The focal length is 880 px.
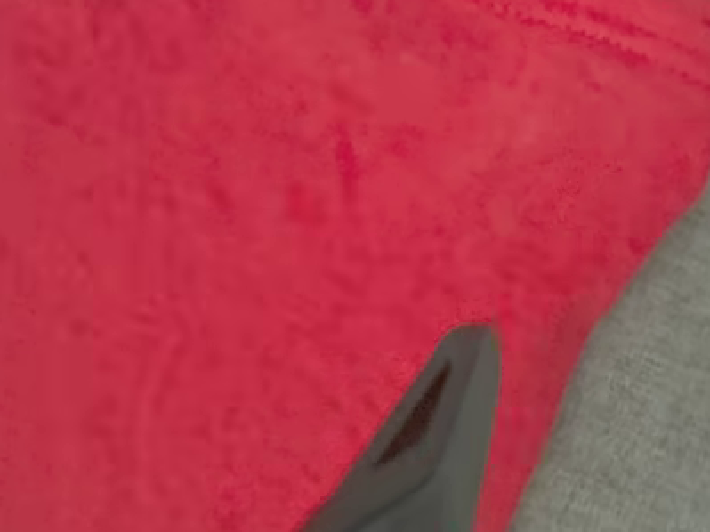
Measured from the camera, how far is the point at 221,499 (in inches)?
6.67

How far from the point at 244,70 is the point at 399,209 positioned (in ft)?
0.116

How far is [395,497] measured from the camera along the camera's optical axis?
84mm

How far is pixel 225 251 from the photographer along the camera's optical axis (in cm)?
16.8

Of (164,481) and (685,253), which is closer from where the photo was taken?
(685,253)

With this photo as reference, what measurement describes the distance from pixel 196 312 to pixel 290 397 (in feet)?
0.072

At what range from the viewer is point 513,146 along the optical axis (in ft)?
0.513

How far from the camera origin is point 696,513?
150mm

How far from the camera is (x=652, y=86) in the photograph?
0.497 ft

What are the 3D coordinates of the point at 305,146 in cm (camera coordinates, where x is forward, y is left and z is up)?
(16.4, 0.8, 2.1)

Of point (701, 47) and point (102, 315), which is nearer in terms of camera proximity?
point (701, 47)

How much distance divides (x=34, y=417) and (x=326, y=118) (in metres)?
0.073

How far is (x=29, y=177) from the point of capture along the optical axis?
175mm

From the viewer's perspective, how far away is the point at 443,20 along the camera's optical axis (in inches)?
6.28

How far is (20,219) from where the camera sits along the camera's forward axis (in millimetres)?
176

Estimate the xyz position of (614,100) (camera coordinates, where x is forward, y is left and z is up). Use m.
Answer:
(0.153, -0.045, 0.030)

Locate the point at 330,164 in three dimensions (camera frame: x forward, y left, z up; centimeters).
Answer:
(16.4, 0.4, 1.8)

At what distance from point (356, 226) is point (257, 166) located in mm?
20

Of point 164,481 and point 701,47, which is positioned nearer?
point 701,47

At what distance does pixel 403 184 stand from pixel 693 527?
3.25 inches

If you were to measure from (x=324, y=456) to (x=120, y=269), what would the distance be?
0.048m
